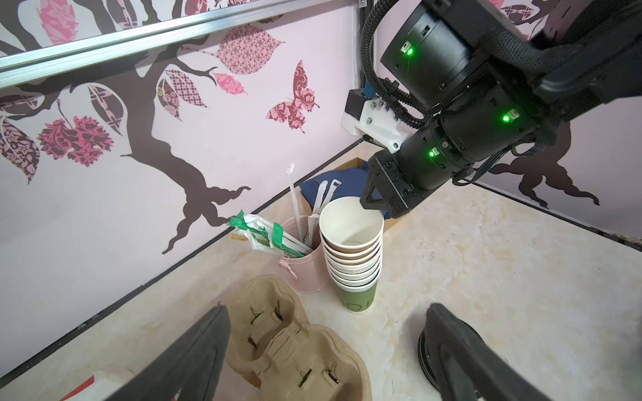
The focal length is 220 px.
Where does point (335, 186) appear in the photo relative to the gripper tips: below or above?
Above.
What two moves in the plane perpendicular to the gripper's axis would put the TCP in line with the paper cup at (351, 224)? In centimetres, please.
Right 4.1cm, down 10.0cm.
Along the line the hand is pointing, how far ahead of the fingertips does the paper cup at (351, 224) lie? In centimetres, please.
21.2cm.
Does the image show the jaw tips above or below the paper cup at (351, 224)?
Below.
